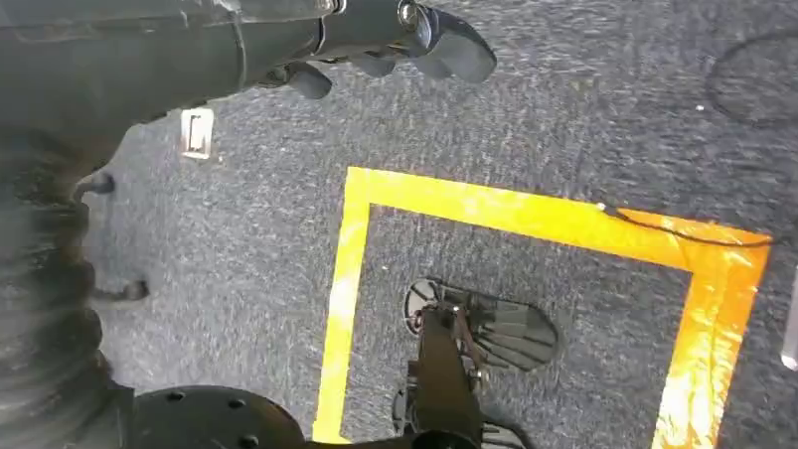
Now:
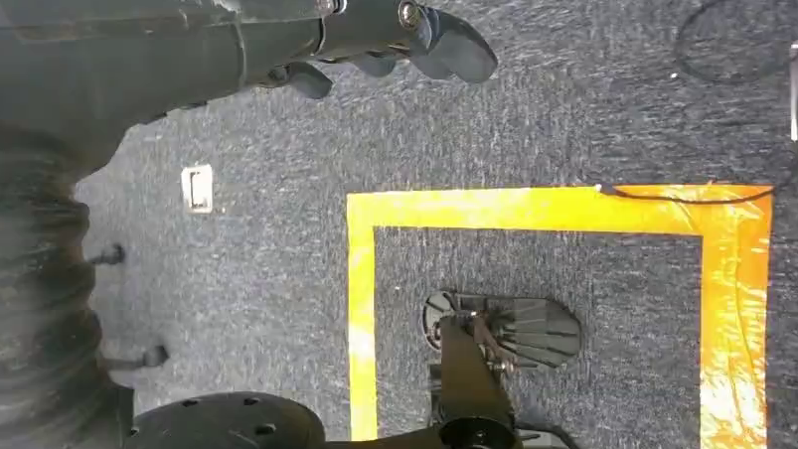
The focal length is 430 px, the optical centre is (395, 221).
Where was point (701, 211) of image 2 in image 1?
[697, 248]
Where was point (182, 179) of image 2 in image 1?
[182, 120]
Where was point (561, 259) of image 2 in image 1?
[551, 270]
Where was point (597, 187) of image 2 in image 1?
[600, 206]
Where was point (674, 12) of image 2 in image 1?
[715, 41]
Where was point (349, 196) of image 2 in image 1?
[350, 168]
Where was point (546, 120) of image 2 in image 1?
[562, 129]
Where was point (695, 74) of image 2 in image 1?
[721, 111]
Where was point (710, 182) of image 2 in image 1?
[712, 222]
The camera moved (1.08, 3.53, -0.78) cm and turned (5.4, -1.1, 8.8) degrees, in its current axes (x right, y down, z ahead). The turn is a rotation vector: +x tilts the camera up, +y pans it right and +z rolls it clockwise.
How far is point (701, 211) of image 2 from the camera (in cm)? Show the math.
Same point in image 1: (697, 248)
Lens distortion: small
Corrected for the turn = (697, 248) rotated by (-5.4, 1.1, -8.8) degrees = (715, 241)
Parallax in y = 241 - 211 = 30 px
Pixels from centre = 241 - 221 = 20 px
Depth = (focal length * move down - pixels from centre * move ahead) / parallax = (430 * 3.53 - 20 * (-0.78)) / 30 = (1517.9 - (-15.6)) / 30 = 1533.5 / 30 = 51.1 cm
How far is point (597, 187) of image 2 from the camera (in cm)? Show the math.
Same point in image 1: (600, 206)
Lens distortion: small
Corrected for the turn = (600, 206) rotated by (-5.4, 1.1, -8.8) degrees = (608, 214)
Parallax in y = 214 - 187 = 27 px
Pixels from centre = 214 - 221 = -7 px
Depth = (focal length * move down - pixels from centre * move ahead) / parallax = (430 * 3.53 - (-7) * (-0.78)) / 27 = (1517.9 - 5.46) / 27 = 1512.44 / 27 = 56.0 cm
